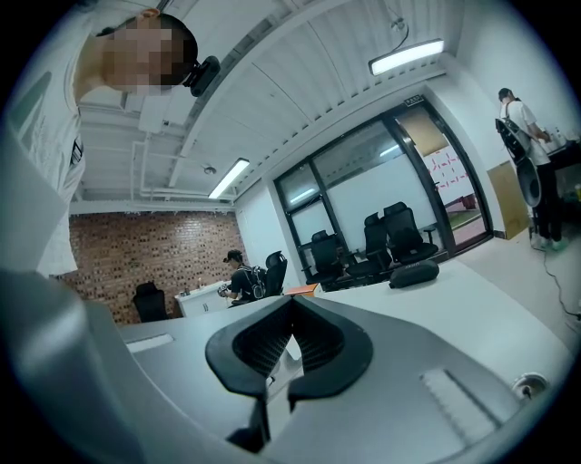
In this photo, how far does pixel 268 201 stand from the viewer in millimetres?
2909

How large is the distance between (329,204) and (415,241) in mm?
1530

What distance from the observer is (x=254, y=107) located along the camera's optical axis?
150.4 centimetres

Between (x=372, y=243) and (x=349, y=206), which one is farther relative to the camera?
(x=349, y=206)

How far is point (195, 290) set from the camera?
2186 millimetres

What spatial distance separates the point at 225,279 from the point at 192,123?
115.34 inches

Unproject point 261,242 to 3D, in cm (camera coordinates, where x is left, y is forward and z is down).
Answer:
(69.0, 307.1, 32.5)

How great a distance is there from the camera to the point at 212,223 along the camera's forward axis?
118.24 inches

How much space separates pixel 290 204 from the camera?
2993mm

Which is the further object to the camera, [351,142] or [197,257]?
[197,257]

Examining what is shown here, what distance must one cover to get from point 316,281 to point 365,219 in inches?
49.22

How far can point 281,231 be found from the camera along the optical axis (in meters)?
2.739

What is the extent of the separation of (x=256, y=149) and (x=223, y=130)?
759 millimetres

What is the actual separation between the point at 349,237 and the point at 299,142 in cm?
198.4

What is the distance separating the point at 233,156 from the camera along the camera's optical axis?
2304mm

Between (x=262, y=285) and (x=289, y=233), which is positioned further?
(x=289, y=233)

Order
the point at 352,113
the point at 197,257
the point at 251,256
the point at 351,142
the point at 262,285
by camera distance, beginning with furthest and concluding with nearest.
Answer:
the point at 251,256
the point at 197,257
the point at 351,142
the point at 352,113
the point at 262,285

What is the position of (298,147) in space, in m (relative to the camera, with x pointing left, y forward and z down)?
(-0.113, 2.338, -1.512)

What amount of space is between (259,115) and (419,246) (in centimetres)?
299.6

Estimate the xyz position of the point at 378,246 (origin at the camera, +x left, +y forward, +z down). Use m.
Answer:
(-1.298, 1.867, 0.271)

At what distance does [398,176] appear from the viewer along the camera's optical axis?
72.31 inches

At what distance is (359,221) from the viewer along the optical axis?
88.22 inches

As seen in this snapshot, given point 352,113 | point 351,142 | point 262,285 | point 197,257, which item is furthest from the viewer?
point 197,257
